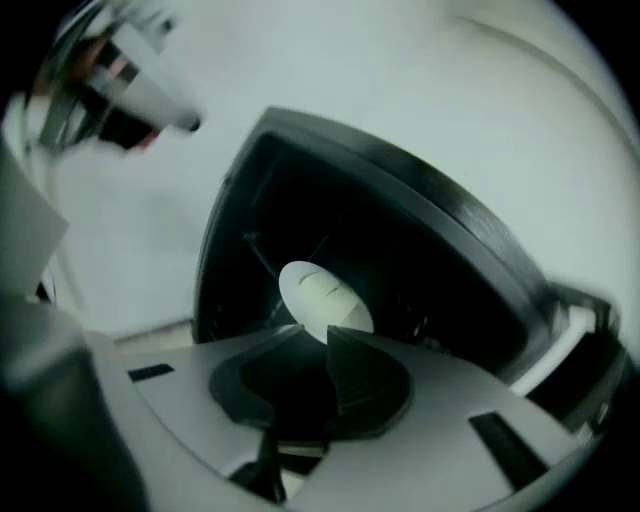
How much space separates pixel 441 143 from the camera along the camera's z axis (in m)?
0.375

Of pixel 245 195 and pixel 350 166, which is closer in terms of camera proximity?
pixel 350 166

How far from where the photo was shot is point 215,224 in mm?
182

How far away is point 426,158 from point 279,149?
53.0cm

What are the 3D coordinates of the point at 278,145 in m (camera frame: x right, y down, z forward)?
(-0.052, -0.138, 0.163)

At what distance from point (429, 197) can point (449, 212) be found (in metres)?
0.014

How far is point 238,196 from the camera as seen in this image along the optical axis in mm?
182

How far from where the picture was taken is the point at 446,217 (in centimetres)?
6.8

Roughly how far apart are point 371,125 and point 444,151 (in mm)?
309

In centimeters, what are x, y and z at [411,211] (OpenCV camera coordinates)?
(5.3, -2.5, 7.9)

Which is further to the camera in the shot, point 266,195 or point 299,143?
point 266,195

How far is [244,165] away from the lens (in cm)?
16.0

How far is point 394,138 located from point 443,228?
62.4cm

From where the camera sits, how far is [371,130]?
503mm

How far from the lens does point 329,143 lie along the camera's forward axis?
10.0 centimetres

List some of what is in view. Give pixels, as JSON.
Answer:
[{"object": "white plate", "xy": [321, 295]}]

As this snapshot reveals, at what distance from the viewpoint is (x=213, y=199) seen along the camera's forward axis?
0.417m
